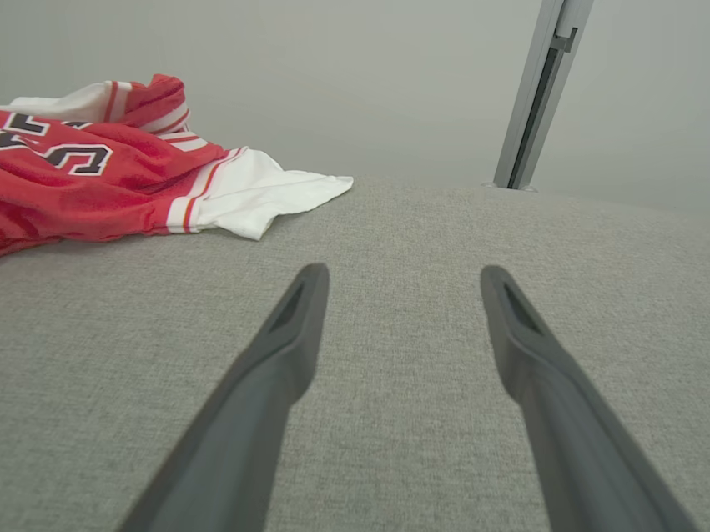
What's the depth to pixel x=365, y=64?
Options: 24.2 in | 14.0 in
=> 24.2 in
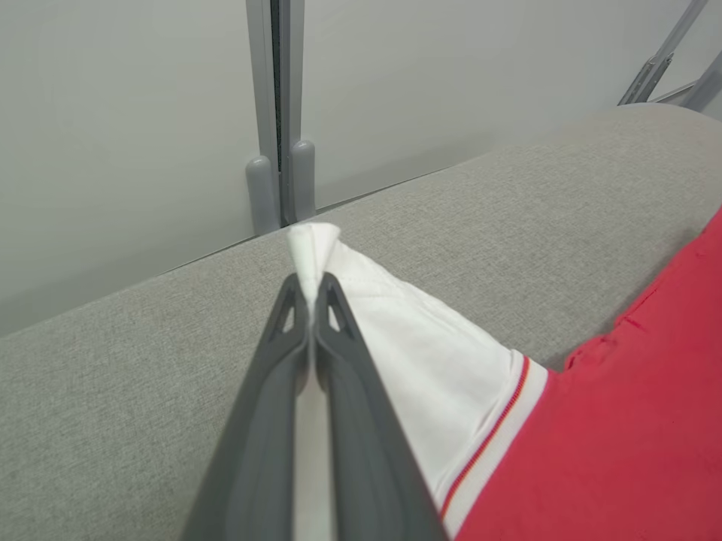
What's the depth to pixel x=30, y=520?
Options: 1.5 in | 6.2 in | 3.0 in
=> 6.2 in
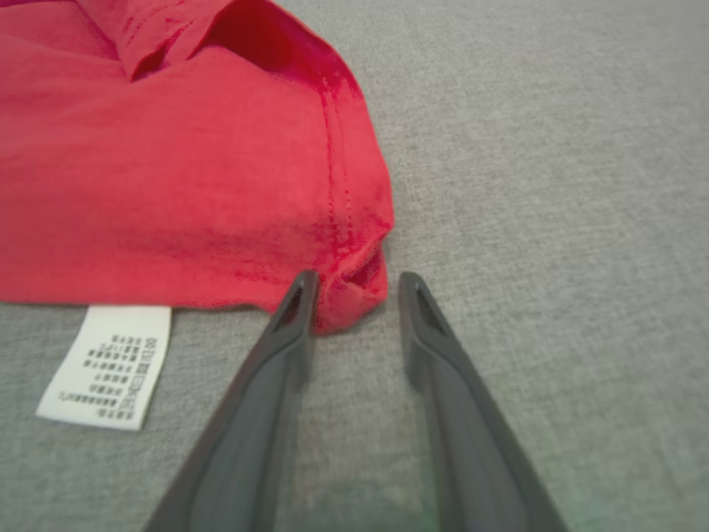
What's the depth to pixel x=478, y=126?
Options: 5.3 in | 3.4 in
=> 5.3 in
